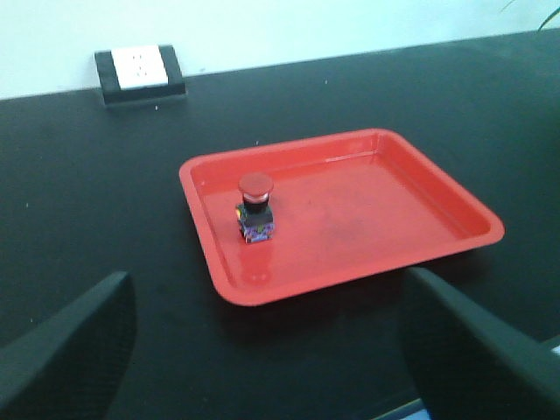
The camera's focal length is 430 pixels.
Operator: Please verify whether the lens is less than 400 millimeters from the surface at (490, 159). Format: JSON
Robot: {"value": false}
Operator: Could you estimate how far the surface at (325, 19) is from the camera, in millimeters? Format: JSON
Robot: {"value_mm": 947}
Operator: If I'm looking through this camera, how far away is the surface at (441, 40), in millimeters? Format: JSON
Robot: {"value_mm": 1103}
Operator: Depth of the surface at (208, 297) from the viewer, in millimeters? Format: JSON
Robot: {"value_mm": 434}
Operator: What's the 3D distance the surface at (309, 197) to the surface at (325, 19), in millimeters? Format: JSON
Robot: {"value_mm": 541}
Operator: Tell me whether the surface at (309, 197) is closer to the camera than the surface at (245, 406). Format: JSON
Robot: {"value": false}
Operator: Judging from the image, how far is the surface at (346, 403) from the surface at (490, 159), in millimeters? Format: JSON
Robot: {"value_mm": 464}
